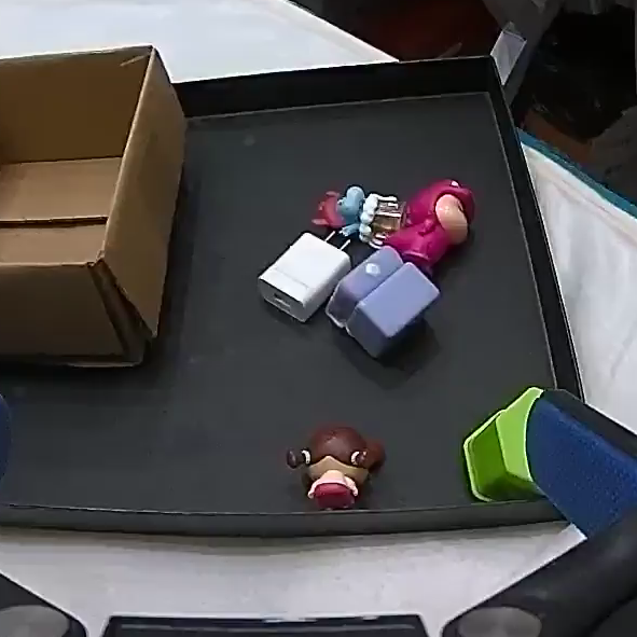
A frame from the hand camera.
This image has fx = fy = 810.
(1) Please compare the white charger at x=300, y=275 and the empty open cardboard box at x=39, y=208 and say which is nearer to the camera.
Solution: Pretty sure it's the white charger.
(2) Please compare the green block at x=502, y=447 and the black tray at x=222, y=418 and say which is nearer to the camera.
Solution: Pretty sure it's the green block.
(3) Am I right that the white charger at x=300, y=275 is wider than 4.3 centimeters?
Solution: yes
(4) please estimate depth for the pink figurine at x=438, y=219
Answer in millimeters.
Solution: It's about 496 millimeters away.
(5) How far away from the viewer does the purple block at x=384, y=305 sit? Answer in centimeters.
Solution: I'd say 44.5 centimeters.
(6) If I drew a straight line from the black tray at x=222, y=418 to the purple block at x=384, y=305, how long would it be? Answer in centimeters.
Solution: ~11.3 centimeters
